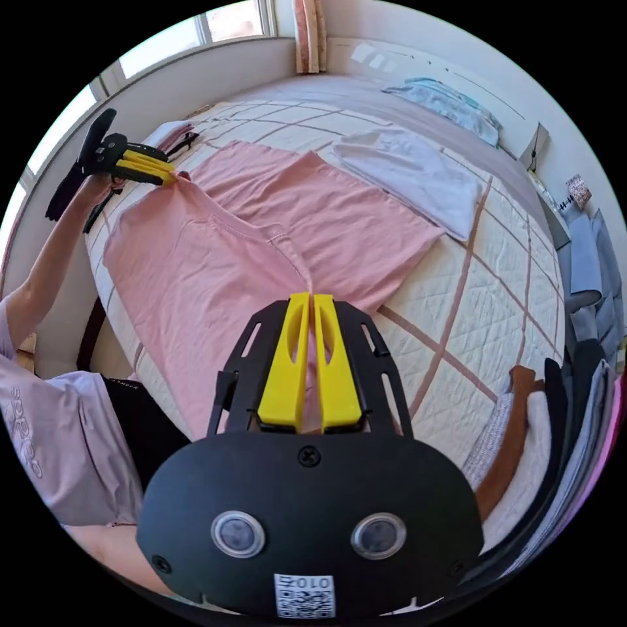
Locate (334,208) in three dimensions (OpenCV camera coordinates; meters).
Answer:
(0.027, -0.154, 0.225)

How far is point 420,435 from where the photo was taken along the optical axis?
0.158 m

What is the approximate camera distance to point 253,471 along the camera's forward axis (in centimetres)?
4.0

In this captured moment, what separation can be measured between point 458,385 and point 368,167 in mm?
341

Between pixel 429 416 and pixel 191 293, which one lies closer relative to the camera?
pixel 429 416

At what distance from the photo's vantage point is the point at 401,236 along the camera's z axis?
0.213 metres

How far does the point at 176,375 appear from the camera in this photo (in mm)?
179

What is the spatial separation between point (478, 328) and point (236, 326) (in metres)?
0.300

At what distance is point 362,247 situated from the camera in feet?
0.687

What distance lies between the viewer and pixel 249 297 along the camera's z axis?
0.648ft

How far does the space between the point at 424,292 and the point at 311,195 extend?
0.203 metres

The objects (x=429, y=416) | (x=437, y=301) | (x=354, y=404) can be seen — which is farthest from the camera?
(x=437, y=301)

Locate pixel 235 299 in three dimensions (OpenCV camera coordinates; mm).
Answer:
(-89, -24, 195)

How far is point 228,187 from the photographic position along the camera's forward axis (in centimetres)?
24.2

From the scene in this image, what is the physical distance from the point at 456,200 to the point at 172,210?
49.4cm

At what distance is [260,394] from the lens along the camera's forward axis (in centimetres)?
6.6

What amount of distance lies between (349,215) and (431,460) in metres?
0.260

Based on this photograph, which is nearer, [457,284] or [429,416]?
[429,416]

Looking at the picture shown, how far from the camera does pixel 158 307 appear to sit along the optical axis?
19.6 cm

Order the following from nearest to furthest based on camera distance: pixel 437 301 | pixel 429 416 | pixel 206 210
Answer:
1. pixel 429 416
2. pixel 437 301
3. pixel 206 210

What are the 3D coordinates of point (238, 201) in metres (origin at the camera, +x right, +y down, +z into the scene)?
(-0.117, -0.181, 0.232)

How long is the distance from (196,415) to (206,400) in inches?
1.04

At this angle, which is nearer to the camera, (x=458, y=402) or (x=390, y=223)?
(x=458, y=402)
